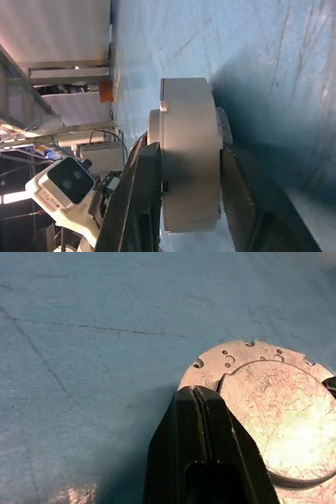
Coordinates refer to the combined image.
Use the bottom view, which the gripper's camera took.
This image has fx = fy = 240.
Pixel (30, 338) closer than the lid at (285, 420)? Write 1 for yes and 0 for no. 0
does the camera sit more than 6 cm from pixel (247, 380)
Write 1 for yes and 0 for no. 1
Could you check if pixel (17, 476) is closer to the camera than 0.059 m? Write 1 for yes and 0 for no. 0
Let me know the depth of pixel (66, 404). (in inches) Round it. 5 in
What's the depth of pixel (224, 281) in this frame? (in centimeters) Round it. 29 cm
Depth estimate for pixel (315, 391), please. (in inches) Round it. 4 in
